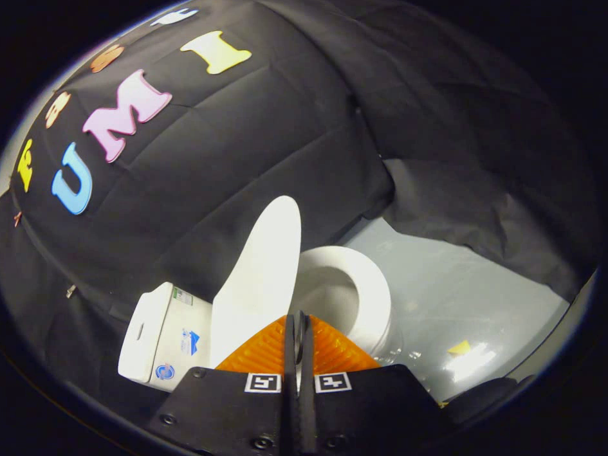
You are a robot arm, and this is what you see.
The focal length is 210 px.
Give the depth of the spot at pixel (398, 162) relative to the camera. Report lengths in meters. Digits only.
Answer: 0.798
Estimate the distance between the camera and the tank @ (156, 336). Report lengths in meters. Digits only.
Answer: 0.332
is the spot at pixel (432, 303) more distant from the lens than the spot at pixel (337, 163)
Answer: no
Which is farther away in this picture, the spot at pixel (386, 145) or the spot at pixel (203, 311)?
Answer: spot at pixel (386, 145)
